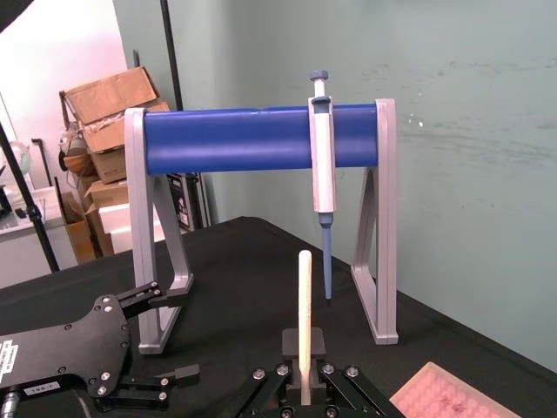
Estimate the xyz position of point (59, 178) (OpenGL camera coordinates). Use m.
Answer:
(-1.430, 0.235, -2.186)

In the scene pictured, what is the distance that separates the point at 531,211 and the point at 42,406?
0.742 meters

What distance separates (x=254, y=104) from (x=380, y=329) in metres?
0.945

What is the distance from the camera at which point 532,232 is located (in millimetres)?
588

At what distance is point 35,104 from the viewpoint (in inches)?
79.56

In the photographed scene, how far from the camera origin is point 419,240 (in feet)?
2.556

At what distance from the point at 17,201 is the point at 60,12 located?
59.11 inches

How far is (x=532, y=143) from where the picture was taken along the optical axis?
1.813ft

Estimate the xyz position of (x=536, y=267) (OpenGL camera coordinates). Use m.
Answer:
(0.449, -0.094, -0.598)

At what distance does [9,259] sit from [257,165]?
0.953 meters

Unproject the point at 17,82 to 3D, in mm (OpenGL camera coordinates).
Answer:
(-1517, 760, -1951)

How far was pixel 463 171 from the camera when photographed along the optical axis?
2.153ft

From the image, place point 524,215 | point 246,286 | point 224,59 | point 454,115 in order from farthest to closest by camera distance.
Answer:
1. point 224,59
2. point 454,115
3. point 524,215
4. point 246,286

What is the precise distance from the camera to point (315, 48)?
0.874 meters

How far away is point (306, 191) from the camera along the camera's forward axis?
3.511 feet

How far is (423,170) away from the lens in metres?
0.725

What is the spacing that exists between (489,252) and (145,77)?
5.009 feet

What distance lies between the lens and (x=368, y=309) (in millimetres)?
452

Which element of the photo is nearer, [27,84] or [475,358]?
[475,358]

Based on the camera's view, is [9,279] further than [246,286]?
Yes

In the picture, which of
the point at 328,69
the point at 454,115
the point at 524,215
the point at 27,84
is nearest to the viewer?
the point at 524,215

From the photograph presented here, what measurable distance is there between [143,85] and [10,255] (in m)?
0.934
